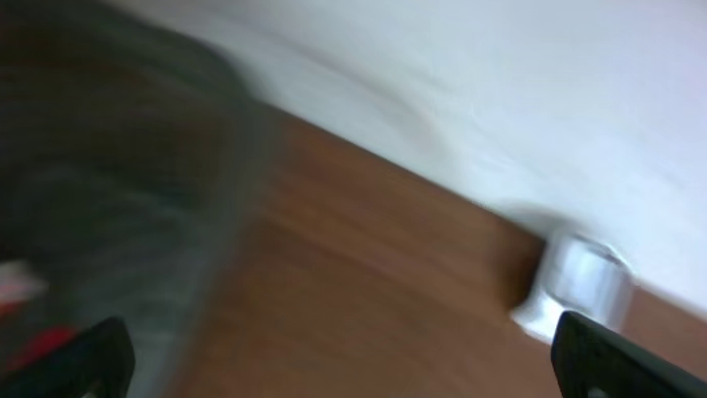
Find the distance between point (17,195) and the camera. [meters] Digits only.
0.443
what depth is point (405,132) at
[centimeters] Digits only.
55.3
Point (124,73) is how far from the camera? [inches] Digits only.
20.7
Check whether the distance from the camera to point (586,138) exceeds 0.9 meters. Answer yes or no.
No.
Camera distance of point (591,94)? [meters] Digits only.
0.395
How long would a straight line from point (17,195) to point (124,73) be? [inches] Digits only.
7.4
